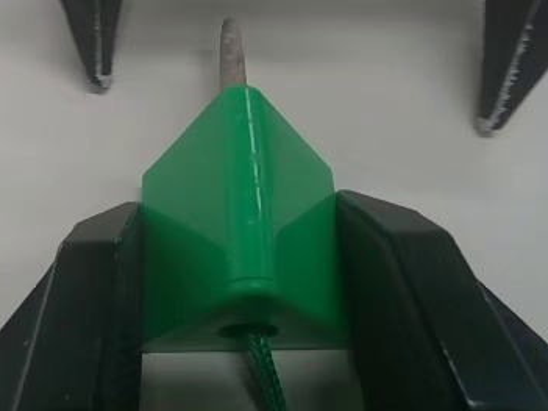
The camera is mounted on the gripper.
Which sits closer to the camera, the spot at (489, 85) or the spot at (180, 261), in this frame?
the spot at (180, 261)
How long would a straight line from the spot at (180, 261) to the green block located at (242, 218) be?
approximately 0.011 metres
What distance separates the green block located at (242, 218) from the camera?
approximately 0.076 metres
